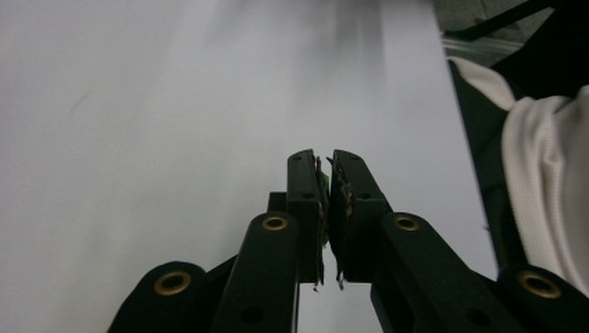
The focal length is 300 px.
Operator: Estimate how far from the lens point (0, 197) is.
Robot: 15.6 cm.
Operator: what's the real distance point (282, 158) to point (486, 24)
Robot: 143.6 cm.
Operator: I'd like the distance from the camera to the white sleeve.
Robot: 22.3 cm.
